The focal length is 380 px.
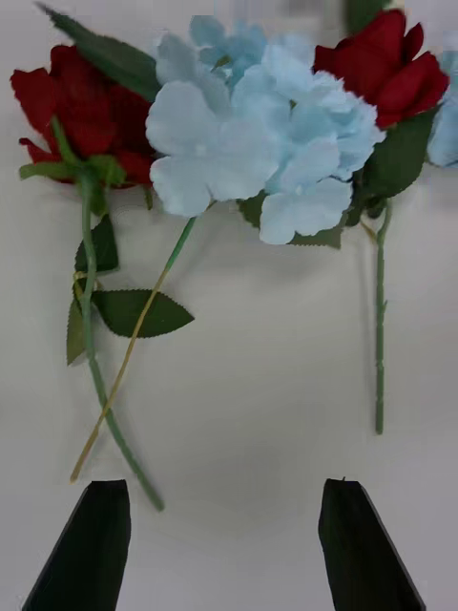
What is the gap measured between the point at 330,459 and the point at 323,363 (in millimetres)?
83

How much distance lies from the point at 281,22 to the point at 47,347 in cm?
30.1

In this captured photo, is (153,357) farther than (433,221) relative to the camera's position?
No

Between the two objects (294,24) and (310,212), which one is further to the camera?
(294,24)

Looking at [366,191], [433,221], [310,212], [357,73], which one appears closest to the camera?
[310,212]

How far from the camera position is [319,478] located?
0.312m

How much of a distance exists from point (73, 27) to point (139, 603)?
37.2 centimetres

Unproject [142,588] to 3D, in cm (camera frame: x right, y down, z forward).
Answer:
(-6.3, 21.2, 27.7)

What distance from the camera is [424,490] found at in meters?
0.342

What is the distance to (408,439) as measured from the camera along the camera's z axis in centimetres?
33.5

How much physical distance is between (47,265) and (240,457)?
0.662 feet

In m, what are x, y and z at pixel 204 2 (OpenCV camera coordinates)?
(-0.016, -0.224, 0.272)

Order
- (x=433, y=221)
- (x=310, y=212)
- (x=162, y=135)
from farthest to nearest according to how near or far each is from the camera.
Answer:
(x=433, y=221) > (x=310, y=212) > (x=162, y=135)

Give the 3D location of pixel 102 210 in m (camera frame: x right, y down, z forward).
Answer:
(-0.081, -0.062, 0.242)

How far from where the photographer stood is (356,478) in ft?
1.055

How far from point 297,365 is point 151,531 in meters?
0.167

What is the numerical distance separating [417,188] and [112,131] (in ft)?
0.857

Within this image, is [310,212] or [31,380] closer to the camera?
[310,212]

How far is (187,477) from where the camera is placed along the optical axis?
0.283 metres

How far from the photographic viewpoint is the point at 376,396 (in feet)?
1.062

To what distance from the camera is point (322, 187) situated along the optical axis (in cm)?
20.5

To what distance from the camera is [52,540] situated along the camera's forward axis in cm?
25.9

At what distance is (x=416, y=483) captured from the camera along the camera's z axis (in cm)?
33.9
